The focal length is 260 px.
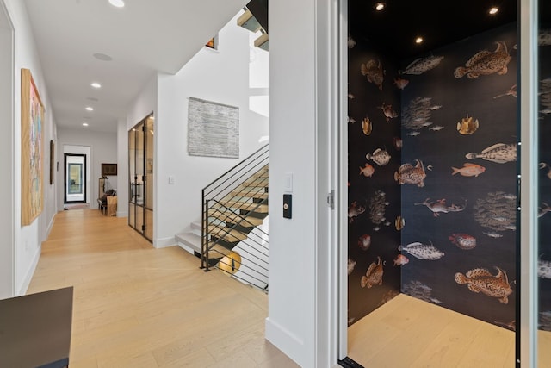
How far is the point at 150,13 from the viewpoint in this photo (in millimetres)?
2766

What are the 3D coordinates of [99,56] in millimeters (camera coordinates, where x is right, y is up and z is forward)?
(-2570, 1860, 3781)

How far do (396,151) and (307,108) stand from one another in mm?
1335

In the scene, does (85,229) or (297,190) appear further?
(85,229)

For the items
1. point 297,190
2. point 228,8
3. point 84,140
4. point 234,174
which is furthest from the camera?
point 84,140

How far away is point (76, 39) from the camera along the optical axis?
334 cm

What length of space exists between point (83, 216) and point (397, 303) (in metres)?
8.37

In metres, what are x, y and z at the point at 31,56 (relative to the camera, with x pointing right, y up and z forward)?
(-2.92, 1.53, 3.10)

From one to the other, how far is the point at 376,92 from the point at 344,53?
2.67 ft

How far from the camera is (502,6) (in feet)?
5.70

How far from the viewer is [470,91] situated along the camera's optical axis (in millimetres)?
2102

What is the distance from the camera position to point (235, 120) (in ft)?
16.8

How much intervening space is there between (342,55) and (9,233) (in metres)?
2.94

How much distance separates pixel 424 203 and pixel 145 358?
247 centimetres

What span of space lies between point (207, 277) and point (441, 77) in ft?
10.1

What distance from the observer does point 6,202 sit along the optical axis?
7.11 ft

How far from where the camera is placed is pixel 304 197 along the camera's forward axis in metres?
1.53

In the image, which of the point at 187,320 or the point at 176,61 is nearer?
the point at 187,320

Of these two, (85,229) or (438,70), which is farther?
(85,229)

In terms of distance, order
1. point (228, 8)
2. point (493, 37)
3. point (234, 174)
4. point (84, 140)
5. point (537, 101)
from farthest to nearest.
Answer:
point (84, 140)
point (234, 174)
point (228, 8)
point (493, 37)
point (537, 101)

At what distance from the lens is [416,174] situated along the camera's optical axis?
2.40 metres

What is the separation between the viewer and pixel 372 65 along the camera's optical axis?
7.00 ft

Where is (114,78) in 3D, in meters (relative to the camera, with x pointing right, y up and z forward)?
(-2.88, 1.87, 4.62)
